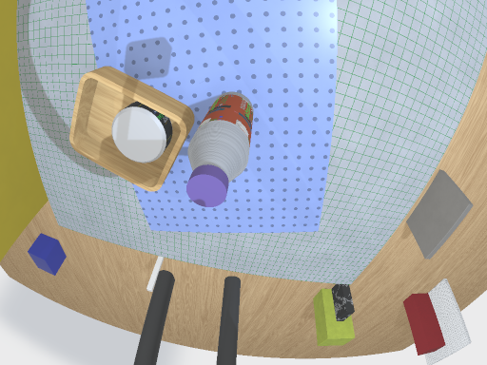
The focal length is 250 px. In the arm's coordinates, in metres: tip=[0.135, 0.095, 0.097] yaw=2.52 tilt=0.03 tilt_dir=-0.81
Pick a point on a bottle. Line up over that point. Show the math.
Bottle: at (220, 148)
Spot straight below the gripper: (219, 192)
Gap right in the image ≈ -0.003 m
Gap up in the image ≈ 0.018 m
Image right, in the arm's axes = (cos(yaw), sin(yaw)) = (cos(2.52), sin(2.52)) = (-0.813, 0.582)
Image up, in the arm's axes = (-sin(yaw), cos(yaw)) = (-0.582, -0.813)
Move = gap right × image right + gap up × image up = -0.003 × (-0.813, 0.582) + 0.018 × (-0.582, -0.813) = (-0.008, -0.016) m
New position = tip + move = (0.135, 0.095) + (-0.008, -0.016) = (0.127, 0.079) m
Distance to move = √((-0.008)² + (-0.016)²) = 0.018 m
Lined up before moving (within 0.02 m)? 0.018 < 0.02, so yes
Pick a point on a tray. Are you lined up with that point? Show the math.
Tray: at (102, 113)
Spot straight below the gripper: (219, 192)
Gap right in the image ≈ -0.212 m
Gap up in the image ≈ 0.002 m
Image right, in the arm's axes = (cos(yaw), sin(yaw)) = (cos(2.52), sin(2.52)) = (-0.813, 0.582)
Image up, in the arm's axes = (-sin(yaw), cos(yaw)) = (-0.582, -0.813)
Move = gap right × image right + gap up × image up = -0.212 × (-0.813, 0.582) + 0.002 × (-0.582, -0.813) = (0.171, -0.125) m
New position = tip + move = (0.135, 0.095) + (0.171, -0.125) = (0.306, -0.030) m
Distance to move = √(0.171² + (-0.125)²) = 0.212 m
Lined up (within 0.02 m)? 0.212 ≥ 0.02, so no
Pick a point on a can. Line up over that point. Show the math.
Can: at (141, 132)
Spot straight below the gripper: (219, 192)
Gap right in the image ≈ -0.127 m
Gap up in the image ≈ -0.016 m, after correcting for the viewing angle (in raw pixels, the point is above the landing spot)
Image right, in the arm's axes = (cos(yaw), sin(yaw)) = (cos(2.52), sin(2.52)) = (-0.813, 0.582)
Image up, in the arm's axes = (-sin(yaw), cos(yaw)) = (-0.582, -0.813)
Move = gap right × image right + gap up × image up = -0.127 × (-0.813, 0.582) + (-0.016) × (-0.582, -0.813) = (0.113, -0.061) m
New position = tip + move = (0.135, 0.095) + (0.113, -0.061) = (0.248, 0.034) m
Distance to move = √(0.113² + (-0.061)²) = 0.128 m
Lined up before moving (within 0.02 m)? 0.128 ≥ 0.02, so no
